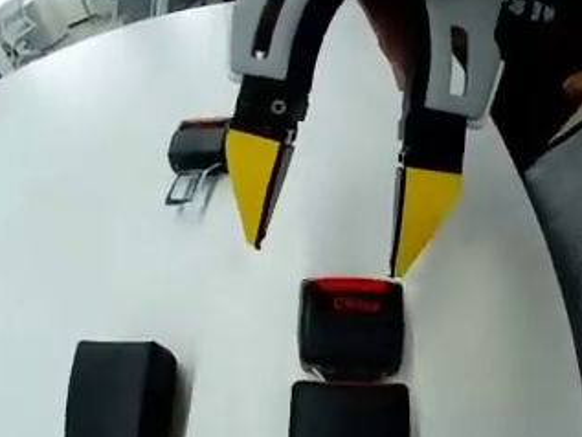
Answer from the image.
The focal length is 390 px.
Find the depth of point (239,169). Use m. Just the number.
0.149

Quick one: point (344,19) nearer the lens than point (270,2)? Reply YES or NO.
NO

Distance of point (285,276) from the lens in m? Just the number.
0.213

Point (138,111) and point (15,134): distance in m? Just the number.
0.196

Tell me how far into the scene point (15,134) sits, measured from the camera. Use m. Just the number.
0.399

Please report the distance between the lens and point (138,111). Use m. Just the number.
0.360

